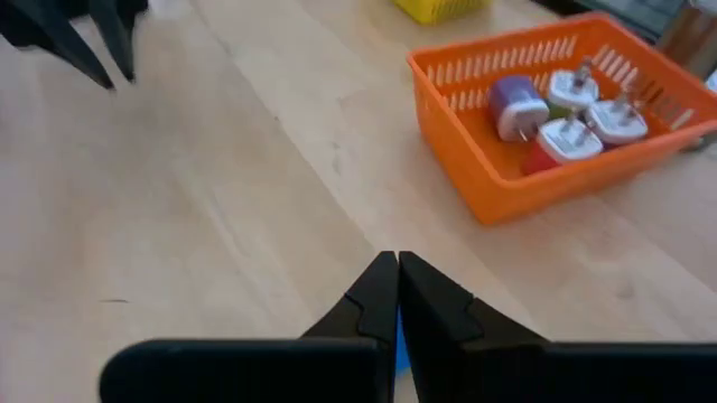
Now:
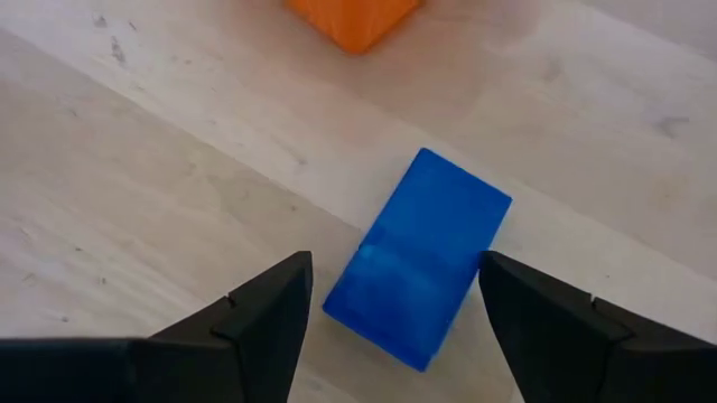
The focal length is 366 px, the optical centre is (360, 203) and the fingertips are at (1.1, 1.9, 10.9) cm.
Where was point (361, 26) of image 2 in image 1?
[496, 210]
